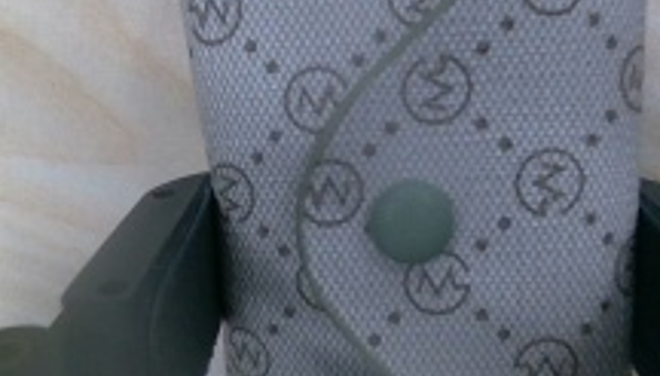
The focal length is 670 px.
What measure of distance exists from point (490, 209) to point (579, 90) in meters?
0.015

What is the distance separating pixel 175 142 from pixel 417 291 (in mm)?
55

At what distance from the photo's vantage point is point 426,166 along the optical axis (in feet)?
0.231

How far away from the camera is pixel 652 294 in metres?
0.079

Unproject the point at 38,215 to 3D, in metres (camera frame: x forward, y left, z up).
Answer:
(0.118, 0.051, -0.005)

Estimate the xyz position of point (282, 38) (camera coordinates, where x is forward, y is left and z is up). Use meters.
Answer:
(0.072, 0.005, 0.016)

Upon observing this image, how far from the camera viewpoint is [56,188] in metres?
0.116

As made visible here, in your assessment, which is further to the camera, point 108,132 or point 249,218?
point 108,132

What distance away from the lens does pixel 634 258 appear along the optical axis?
76 mm

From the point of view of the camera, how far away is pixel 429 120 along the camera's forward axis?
6.9 centimetres

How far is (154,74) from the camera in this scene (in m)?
0.109

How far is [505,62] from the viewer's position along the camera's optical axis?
0.220 ft

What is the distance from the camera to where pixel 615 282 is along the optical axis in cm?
7.4

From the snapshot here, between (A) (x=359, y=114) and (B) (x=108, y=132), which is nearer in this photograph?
(A) (x=359, y=114)

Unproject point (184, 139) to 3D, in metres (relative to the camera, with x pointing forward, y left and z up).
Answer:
(0.111, 0.024, 0.008)

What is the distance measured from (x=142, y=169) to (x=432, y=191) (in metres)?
0.060

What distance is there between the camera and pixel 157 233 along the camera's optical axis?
0.078 metres

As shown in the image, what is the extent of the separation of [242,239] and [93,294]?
1.9cm

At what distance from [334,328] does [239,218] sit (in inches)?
0.67

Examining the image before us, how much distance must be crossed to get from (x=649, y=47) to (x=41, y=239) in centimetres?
10.6
